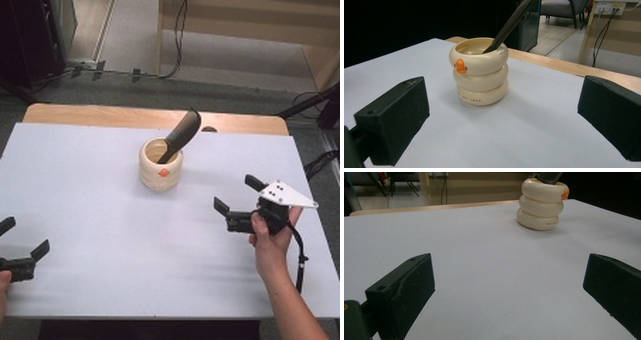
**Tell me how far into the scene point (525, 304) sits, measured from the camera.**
17.8 cm

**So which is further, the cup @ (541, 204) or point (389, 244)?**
the cup @ (541, 204)

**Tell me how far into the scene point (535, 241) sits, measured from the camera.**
31.1 cm

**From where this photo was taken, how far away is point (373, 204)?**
230.6 cm

